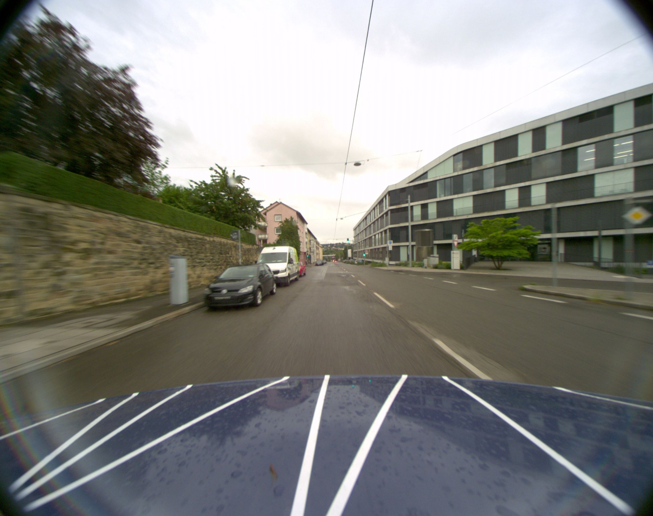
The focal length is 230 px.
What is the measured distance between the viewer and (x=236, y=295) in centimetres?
705

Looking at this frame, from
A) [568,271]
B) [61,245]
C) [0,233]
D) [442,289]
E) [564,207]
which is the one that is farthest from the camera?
[564,207]

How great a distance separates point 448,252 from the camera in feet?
125

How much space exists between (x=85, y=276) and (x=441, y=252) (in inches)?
1642

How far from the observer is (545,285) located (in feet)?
48.1

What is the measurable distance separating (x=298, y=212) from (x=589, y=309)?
4780cm

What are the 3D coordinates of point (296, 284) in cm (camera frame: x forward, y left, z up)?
(1513, 207, -160)

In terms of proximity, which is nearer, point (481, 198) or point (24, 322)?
point (24, 322)

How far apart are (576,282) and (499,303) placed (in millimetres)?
13590

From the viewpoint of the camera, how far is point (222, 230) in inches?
663

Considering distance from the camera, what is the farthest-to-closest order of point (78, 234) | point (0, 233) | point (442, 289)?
point (442, 289) > point (78, 234) > point (0, 233)

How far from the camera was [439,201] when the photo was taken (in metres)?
38.6

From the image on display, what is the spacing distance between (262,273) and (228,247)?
924cm

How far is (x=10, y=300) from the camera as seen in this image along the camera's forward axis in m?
5.34

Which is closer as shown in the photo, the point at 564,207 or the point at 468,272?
the point at 468,272

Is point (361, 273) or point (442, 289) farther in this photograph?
point (361, 273)

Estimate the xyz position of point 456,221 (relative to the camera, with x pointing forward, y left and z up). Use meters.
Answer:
(36.02, -20.29, 6.21)

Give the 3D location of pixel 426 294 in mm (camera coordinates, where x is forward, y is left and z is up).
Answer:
(10953, -4699, -1623)

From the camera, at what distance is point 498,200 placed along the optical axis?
109 feet

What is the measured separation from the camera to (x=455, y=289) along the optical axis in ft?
42.5

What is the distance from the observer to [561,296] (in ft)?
31.0

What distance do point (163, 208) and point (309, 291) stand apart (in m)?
8.17

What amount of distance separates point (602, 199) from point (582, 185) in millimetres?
3500
